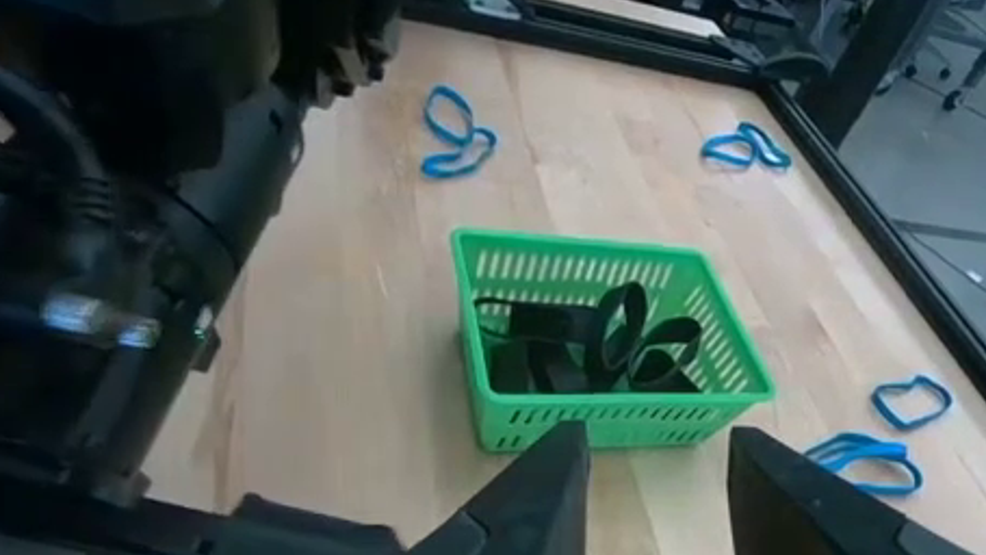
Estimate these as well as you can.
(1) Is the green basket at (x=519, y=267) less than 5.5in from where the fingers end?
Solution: No.
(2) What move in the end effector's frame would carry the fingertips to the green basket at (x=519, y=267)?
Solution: 2.1in to the left, 1.9in down and 10.8in forward.
